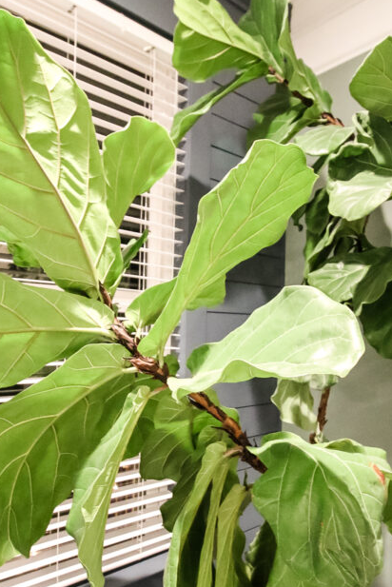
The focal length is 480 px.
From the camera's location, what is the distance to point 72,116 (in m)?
0.56

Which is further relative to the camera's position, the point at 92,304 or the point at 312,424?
the point at 312,424

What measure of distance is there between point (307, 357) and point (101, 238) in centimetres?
31

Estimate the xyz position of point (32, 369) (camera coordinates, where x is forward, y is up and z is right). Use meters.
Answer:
(0.63, -0.10, -0.21)

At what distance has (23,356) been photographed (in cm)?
61

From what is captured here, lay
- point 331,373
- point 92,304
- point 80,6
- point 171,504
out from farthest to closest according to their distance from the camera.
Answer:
1. point 80,6
2. point 171,504
3. point 92,304
4. point 331,373

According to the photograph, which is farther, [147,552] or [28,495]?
[147,552]

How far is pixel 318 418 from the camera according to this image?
3.65 feet

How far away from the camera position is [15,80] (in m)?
0.53

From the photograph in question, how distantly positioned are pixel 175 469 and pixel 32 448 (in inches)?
10.6

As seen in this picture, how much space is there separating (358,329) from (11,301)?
394 mm

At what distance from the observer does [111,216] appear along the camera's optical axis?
0.73 meters

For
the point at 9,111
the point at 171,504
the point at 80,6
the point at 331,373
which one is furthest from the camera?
the point at 80,6

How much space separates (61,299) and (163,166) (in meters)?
0.25

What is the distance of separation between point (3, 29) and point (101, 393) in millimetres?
469

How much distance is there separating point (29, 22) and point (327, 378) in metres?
1.16

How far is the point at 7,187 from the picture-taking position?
56cm

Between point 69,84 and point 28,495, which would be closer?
point 69,84

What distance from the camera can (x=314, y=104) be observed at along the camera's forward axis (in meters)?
1.17

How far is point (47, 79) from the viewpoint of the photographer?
542 mm

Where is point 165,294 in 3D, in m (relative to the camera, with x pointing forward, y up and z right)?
(0.76, 0.00, -0.05)

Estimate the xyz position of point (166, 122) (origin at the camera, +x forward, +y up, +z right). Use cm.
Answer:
(156, 53, -9)

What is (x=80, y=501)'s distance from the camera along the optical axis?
1.94 feet
